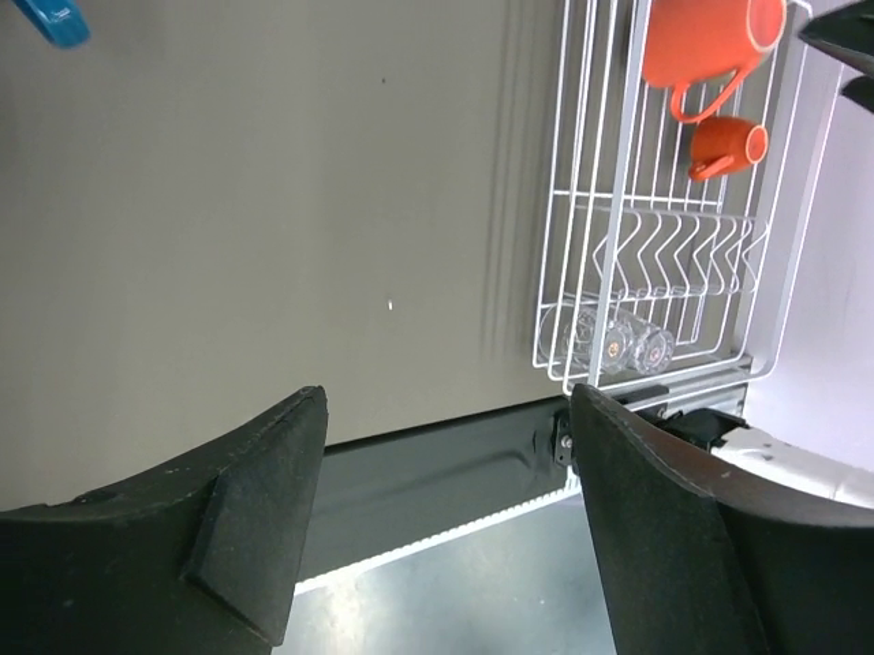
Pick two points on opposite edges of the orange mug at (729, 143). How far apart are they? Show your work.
Actual size ≈ 5.6 cm
Edge pixels: (729, 118), (729, 172)
Size in the image = 172 - 118 = 54 px
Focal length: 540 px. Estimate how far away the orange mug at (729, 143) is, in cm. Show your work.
Depth = focal length × actual size / size in the image = 540 × 5.6 / 54 = 56.0 cm
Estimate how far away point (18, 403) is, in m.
0.33
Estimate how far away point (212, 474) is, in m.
0.09
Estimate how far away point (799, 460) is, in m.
0.47
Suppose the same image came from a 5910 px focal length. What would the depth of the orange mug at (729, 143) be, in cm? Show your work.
Depth = focal length × actual size / size in the image = 5910 × 5.6 / 54 = 612.9 cm
